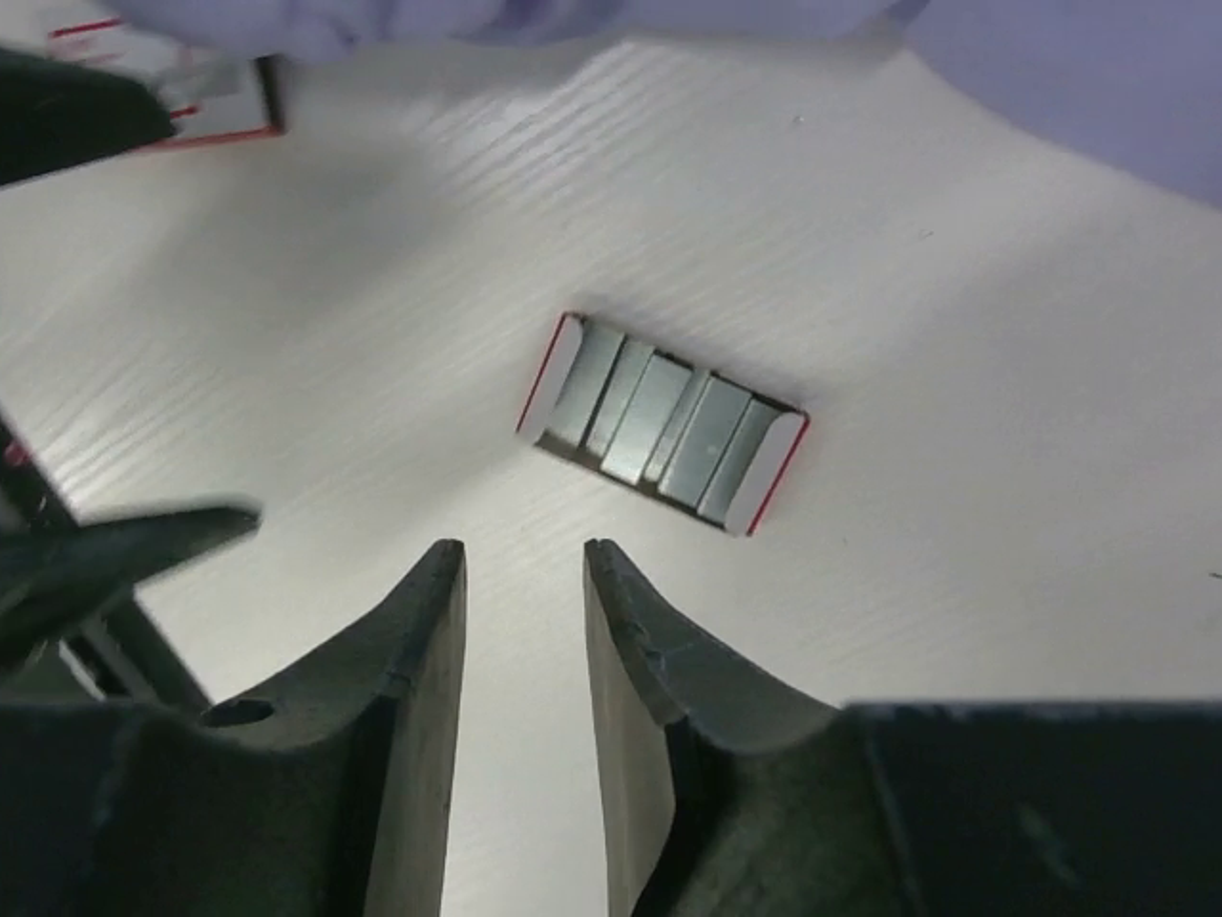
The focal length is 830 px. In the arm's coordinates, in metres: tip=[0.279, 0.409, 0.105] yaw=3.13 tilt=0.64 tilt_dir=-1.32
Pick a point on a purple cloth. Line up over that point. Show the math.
Purple cloth: at (1186, 86)
Spot straight below the gripper: (588, 433)
Error right in the picture ≈ 0.125 m
Error up in the picture ≈ 0.084 m
Picture right, in the arm's axes = (cos(yaw), sin(yaw)) = (cos(3.13), sin(3.13)) = (-1.000, 0.012)
Picture up, in the arm's axes = (-sin(yaw), cos(yaw)) = (-0.012, -1.000)
Move = error right · picture right + error up · picture up = 0.125 · (-1.000, 0.012) + 0.084 · (-0.012, -1.000) = (-0.126, -0.083) m
New position = tip + move = (0.279, 0.409) + (-0.126, -0.083) = (0.153, 0.326) m
Length of the move = √((-0.126)² + (-0.083)²) = 0.151 m
Lined up before moving (within 0.02 m)? 0.151 ≥ 0.02, so no
